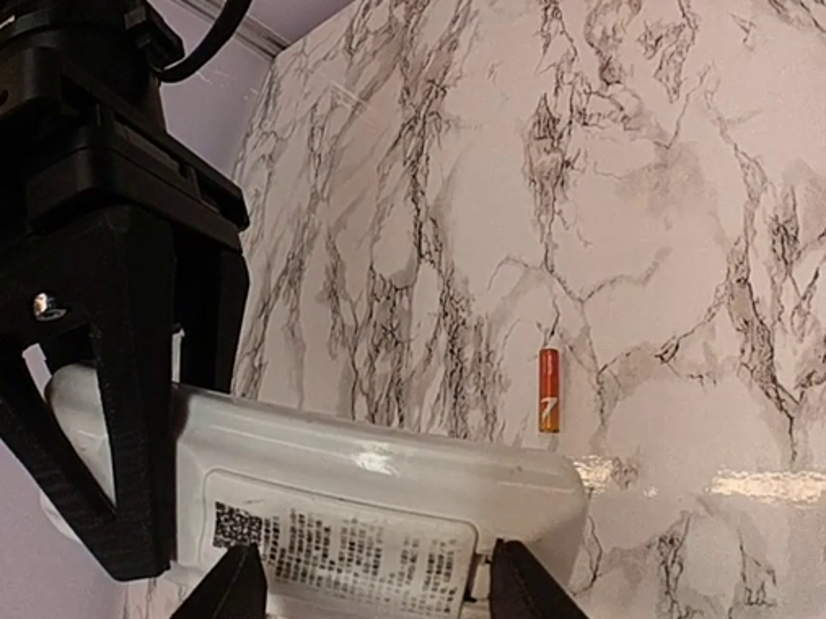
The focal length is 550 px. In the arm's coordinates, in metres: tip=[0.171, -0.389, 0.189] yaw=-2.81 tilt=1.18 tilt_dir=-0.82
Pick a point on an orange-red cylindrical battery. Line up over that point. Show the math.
Orange-red cylindrical battery: pixel (549, 355)
Where the gripper would land: (387, 571)
Gap right in the picture ≈ -0.036 m (measured parallel to the ground, though from here the point appears right of the landing spot)
Gap up in the picture ≈ 0.113 m
Picture right, in the arm's axes = (cos(yaw), sin(yaw)) = (cos(-2.81), sin(-2.81)) = (-0.946, -0.326)
Picture up, in the arm's axes = (-sin(yaw), cos(yaw)) = (0.326, -0.946)
Move = gap right × picture right + gap up × picture up = -0.036 × (-0.946, -0.326) + 0.113 × (0.326, -0.946) = (0.071, -0.095) m
Goal = tip + move = (0.171, -0.389) + (0.071, -0.095) = (0.242, -0.484) m
Length of the move = √(0.071² + (-0.095)²) = 0.119 m
Lined up before the move (within 0.02 m)? 0.119 ≥ 0.02, so no
